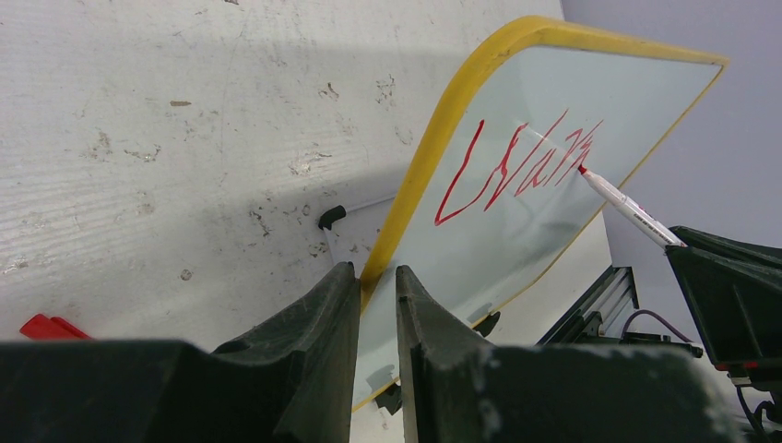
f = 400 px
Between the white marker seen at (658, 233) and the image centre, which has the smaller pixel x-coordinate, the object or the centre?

The centre

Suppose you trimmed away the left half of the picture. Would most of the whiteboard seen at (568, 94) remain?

Yes

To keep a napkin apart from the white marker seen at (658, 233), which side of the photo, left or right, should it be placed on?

Left

